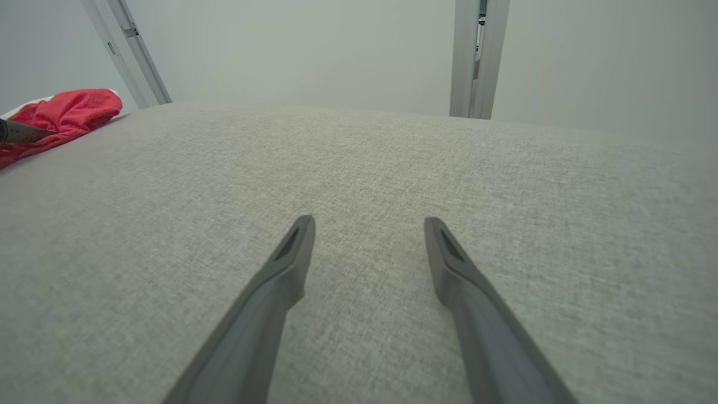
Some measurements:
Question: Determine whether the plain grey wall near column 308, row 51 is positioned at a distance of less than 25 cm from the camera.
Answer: no

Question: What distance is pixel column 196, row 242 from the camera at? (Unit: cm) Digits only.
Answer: 12.9

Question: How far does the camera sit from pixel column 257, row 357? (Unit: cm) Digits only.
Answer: 6.1

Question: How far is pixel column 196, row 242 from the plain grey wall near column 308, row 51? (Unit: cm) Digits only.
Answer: 57.0

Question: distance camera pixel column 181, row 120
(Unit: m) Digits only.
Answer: 0.284

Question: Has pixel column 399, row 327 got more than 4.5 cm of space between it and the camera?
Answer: yes

